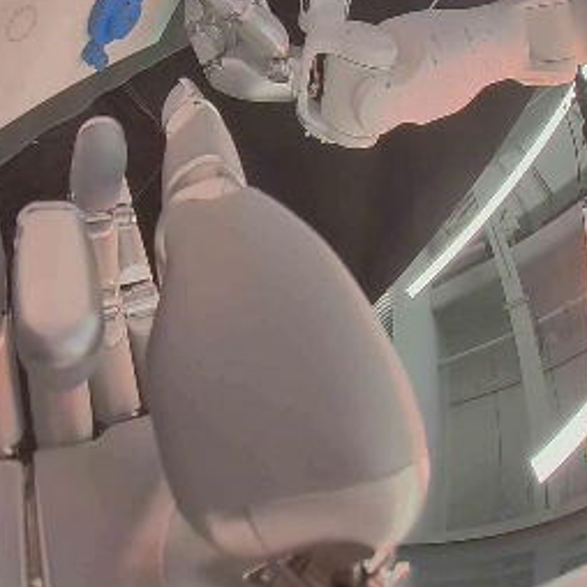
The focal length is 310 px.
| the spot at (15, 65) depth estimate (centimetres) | 12.6 |
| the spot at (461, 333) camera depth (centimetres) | 270.9 |
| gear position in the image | (114, 17) |
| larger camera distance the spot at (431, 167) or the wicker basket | No wicker basket visible |
